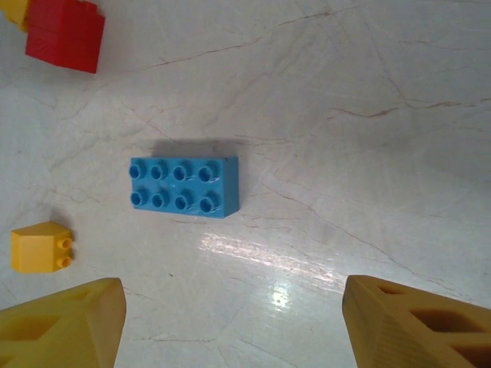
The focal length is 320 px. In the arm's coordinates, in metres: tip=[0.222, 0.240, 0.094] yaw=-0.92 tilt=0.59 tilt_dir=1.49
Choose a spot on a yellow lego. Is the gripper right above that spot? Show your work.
Yellow lego: pixel (41, 246)
Going straight down, the gripper lands at: (303, 229)
Error right in the image ≈ -0.196 m
Error up in the image ≈ -0.028 m
Image right, in the arm's axes = (cos(yaw), sin(yaw)) = (cos(-0.92), sin(-0.92)) = (0.606, -0.796)
Image up, in the arm's axes = (-sin(yaw), cos(yaw)) = (0.796, 0.606)
Move = error right · image right + error up · image up = -0.196 · (0.606, -0.796) + (-0.028) · (0.796, 0.606) = (-0.141, 0.139) m
New position = tip + move = (0.222, 0.240) + (-0.141, 0.139) = (0.081, 0.379) m
Distance to move = √((-0.141)² + 0.139²) = 0.198 m
Lined up (within 0.02 m)? 0.198 ≥ 0.02, so no
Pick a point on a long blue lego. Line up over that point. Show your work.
Long blue lego: pixel (198, 187)
Going straight down, the gripper lands at: (303, 229)
Error right in the image ≈ -0.054 m
Error up in the image ≈ 0.022 m
Image right, in the arm's axes = (cos(yaw), sin(yaw)) = (cos(-0.92), sin(-0.92)) = (0.606, -0.796)
Image up, in the arm's axes = (-sin(yaw), cos(yaw)) = (0.796, 0.606)
Move = error right · image right + error up · image up = -0.054 · (0.606, -0.796) + 0.022 · (0.796, 0.606) = (-0.015, 0.056) m
New position = tip + move = (0.222, 0.240) + (-0.015, 0.056) = (0.207, 0.296) m
Distance to move = √((-0.015)² + 0.056²) = 0.058 m
Already lined up (within 0.02 m)? 0.058 ≥ 0.02, so no
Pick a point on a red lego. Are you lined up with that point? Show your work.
Red lego: pixel (65, 25)
Going straight down, the gripper lands at: (303, 229)
Error right in the image ≈ -0.138 m
Error up in the image ≈ 0.119 m
Image right, in the arm's axes = (cos(yaw), sin(yaw)) = (cos(-0.92), sin(-0.92)) = (0.606, -0.796)
Image up, in the arm's axes = (-sin(yaw), cos(yaw)) = (0.796, 0.606)
Move = error right · image right + error up · image up = -0.138 · (0.606, -0.796) + 0.119 · (0.796, 0.606) = (0.011, 0.182) m
New position = tip + move = (0.222, 0.240) + (0.011, 0.182) = (0.233, 0.422) m
Distance to move = √(0.011² + 0.182²) = 0.182 m
Lined up (within 0.02 m)? 0.182 ≥ 0.02, so no
